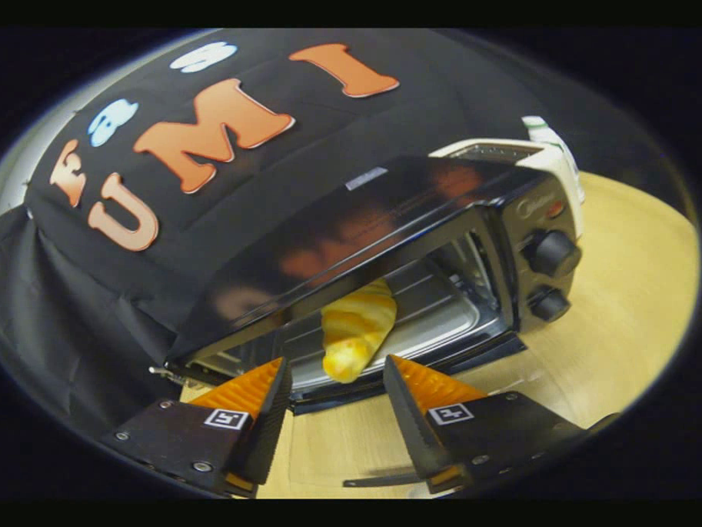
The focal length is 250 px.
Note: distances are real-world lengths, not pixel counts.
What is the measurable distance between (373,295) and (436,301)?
0.06 m

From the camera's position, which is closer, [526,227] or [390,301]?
[526,227]

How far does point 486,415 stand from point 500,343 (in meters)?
0.14

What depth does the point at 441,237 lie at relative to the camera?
122mm

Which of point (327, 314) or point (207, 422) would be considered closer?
point (207, 422)

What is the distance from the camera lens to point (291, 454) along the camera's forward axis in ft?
0.70

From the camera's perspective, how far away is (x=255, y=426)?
6.9cm

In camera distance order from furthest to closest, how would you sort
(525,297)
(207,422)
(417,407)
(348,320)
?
(348,320) > (525,297) > (417,407) > (207,422)

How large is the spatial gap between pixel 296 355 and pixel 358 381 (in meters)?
0.09

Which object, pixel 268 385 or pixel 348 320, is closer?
pixel 268 385

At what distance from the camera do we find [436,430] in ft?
0.20

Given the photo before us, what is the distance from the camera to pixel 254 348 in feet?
0.88

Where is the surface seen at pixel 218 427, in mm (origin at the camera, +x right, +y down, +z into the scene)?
(-43, 62, 58)

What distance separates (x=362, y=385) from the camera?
8.30 inches

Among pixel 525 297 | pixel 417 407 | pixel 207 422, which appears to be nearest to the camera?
pixel 207 422

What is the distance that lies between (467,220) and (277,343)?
0.28 metres

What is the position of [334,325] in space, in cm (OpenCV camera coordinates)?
(-1.4, 6.1, 21.0)

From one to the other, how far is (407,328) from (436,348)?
0.123 ft

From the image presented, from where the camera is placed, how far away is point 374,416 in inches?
8.49

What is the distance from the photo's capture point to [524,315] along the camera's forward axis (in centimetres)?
15.9

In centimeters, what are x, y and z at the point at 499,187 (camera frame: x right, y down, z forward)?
(7.9, -4.7, 11.1)

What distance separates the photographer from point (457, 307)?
195 millimetres

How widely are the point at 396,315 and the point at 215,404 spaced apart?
182mm
